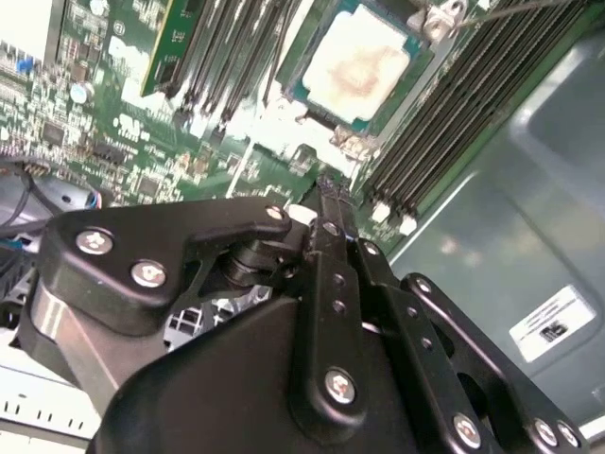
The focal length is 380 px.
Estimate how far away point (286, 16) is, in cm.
17.8
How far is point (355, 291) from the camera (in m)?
0.092
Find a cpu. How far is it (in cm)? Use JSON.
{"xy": [358, 61], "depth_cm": 18.4}
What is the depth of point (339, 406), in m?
0.059
